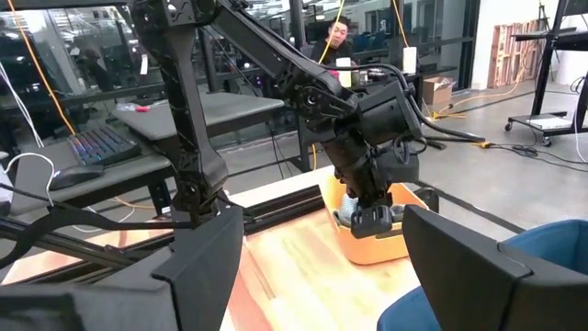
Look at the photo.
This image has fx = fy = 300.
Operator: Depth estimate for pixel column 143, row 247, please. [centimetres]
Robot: Around 55.2 cm
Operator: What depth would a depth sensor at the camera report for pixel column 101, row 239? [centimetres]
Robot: Around 61.6 cm
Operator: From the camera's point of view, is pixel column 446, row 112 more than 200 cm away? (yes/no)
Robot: Yes
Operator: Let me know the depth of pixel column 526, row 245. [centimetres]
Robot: Around 30.9 cm
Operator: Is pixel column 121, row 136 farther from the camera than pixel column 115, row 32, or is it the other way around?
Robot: Pixel column 115, row 32
